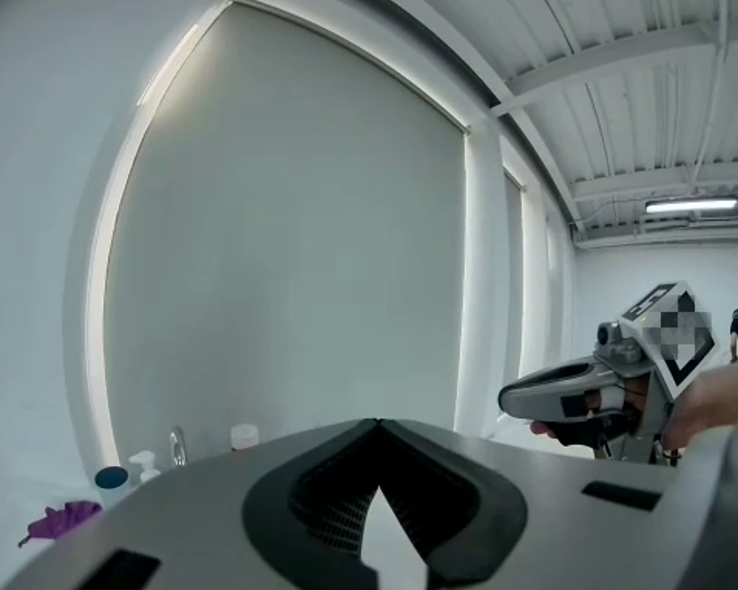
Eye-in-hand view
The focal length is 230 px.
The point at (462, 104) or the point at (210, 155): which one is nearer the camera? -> The point at (210, 155).
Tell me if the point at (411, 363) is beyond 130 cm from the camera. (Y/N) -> N.
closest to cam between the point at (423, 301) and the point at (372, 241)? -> The point at (372, 241).
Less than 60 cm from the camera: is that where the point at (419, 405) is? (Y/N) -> N.
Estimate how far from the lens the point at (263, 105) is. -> 61.2 cm.
